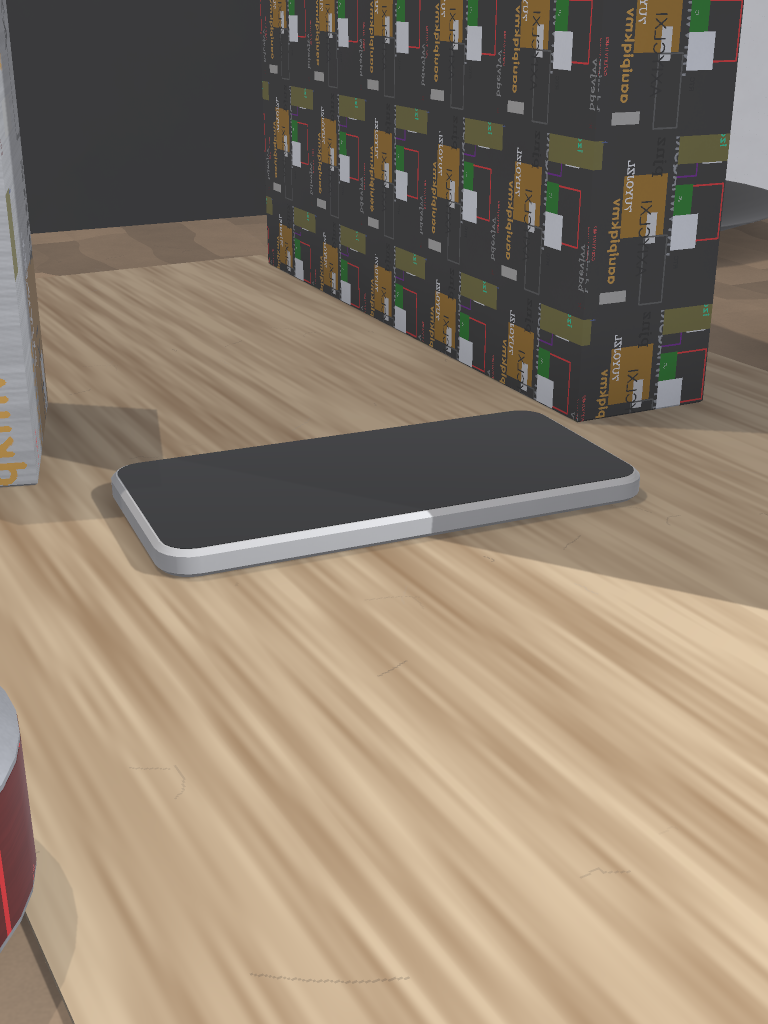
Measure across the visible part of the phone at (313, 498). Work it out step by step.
True size ≈ 15.3 cm
Edge pixels: (130, 524), (617, 457)
Apparent size = √((617 - 130)² + (524 - 457)²) = 492 px
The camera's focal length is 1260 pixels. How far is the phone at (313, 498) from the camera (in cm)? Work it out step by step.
Depth = focal length × true size / apparent size = 1260 × 15.3 / 492 = 39.2 cm
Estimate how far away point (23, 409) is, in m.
0.389
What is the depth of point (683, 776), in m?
0.253
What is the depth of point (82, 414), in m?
0.465
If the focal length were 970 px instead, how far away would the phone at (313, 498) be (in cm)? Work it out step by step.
Depth = focal length × true size / apparent size = 970 × 15.3 / 492 = 30.2 cm
